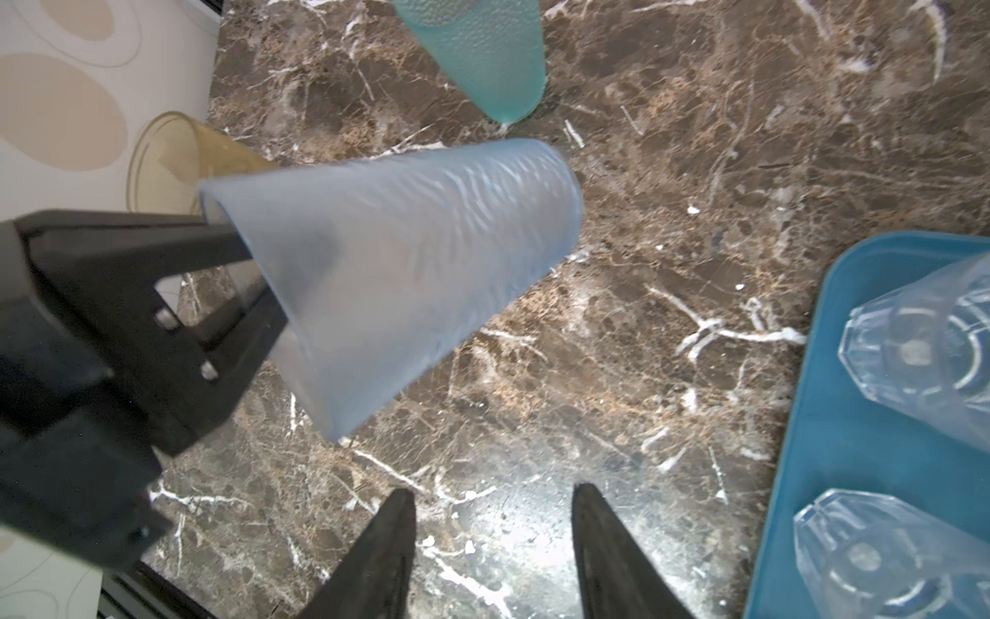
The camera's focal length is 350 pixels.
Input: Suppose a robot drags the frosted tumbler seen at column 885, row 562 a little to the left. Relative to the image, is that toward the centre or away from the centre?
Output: toward the centre
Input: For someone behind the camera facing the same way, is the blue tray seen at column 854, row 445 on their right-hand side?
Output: yes
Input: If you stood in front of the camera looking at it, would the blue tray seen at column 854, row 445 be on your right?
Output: no
